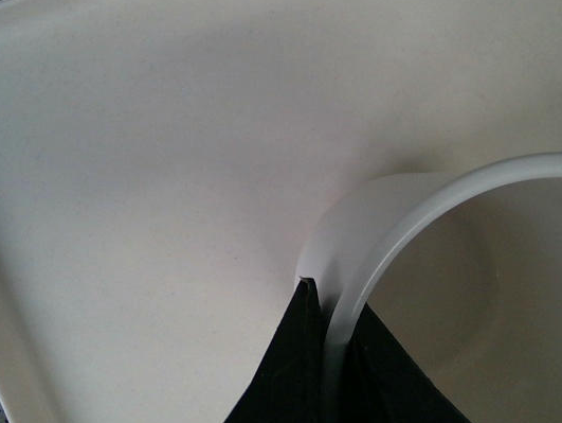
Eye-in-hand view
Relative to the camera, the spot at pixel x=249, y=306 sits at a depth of 0.17 m.
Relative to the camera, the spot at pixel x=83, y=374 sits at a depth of 0.17 m.
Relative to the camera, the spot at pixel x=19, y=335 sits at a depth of 0.17 m.
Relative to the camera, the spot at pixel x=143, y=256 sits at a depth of 0.17 m.
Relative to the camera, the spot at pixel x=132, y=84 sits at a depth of 0.17 m.
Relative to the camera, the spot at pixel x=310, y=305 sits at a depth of 0.09 m.
